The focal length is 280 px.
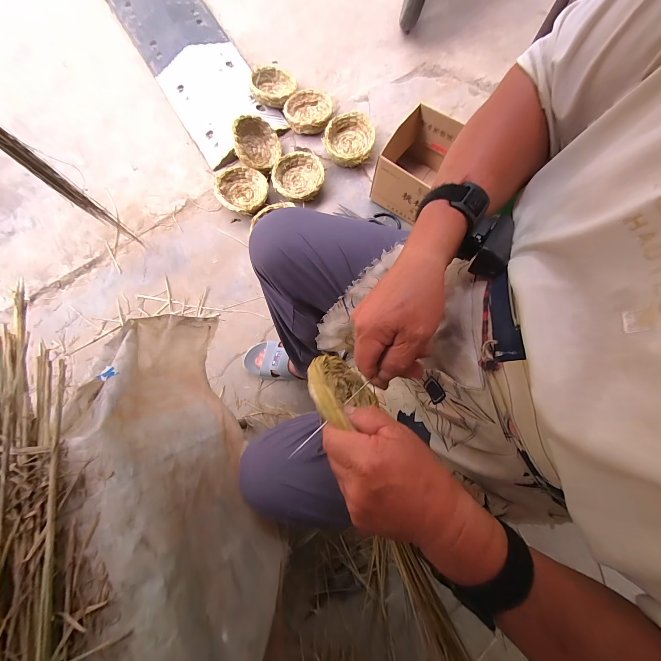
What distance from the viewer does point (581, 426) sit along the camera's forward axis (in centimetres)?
19.9

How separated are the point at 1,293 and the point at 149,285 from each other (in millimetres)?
518

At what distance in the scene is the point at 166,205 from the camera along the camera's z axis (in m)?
1.030

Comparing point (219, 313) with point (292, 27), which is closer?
point (219, 313)

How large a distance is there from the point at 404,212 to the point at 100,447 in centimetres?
96.0

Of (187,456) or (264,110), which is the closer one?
(187,456)

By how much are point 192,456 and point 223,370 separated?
485mm

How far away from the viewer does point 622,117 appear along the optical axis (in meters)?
0.216

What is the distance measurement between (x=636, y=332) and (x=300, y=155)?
3.457 ft

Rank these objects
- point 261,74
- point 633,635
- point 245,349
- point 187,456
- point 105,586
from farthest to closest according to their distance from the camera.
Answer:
point 261,74, point 245,349, point 187,456, point 105,586, point 633,635

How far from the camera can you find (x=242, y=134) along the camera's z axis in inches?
38.15

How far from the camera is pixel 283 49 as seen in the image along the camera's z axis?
4.182 ft

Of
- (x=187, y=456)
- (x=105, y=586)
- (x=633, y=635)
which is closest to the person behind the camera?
(x=633, y=635)

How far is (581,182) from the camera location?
0.230m

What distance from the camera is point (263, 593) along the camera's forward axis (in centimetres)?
41.2

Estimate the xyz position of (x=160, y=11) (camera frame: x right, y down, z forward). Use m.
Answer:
(-0.717, -1.348, 1.182)

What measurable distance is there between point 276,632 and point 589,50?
0.856 meters

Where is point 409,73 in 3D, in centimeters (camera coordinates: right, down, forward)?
(32.6, -105.7, 115.0)

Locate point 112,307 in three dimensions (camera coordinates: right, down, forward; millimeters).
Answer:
(-728, -78, 935)

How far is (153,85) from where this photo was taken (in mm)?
1158

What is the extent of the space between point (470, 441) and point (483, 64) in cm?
155.3

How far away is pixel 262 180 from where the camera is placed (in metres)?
0.991

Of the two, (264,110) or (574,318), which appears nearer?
(574,318)
